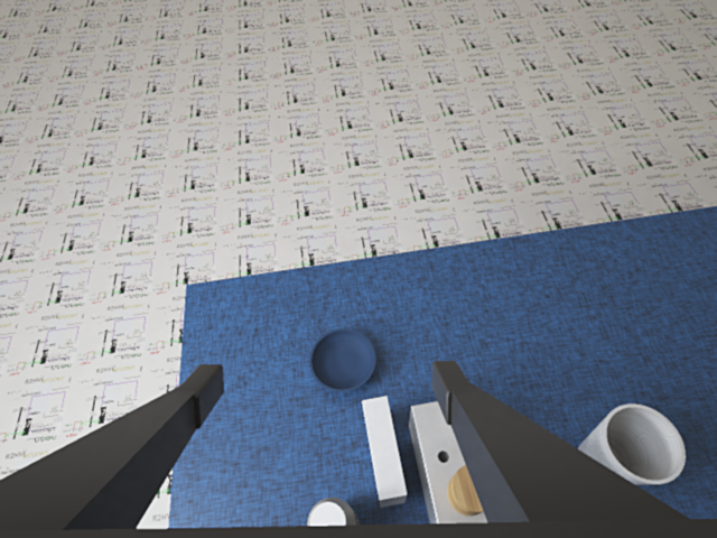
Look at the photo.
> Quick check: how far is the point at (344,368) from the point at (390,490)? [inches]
6.7
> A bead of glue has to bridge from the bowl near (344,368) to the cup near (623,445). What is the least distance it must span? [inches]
9.3
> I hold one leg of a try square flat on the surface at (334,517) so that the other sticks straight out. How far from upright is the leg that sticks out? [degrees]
0
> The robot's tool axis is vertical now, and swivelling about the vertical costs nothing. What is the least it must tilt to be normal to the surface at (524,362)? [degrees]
0
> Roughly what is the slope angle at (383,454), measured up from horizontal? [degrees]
0
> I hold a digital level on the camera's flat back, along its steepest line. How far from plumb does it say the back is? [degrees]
58
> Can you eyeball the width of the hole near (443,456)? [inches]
0.4
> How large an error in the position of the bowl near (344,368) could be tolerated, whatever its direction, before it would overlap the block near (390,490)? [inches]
1.3
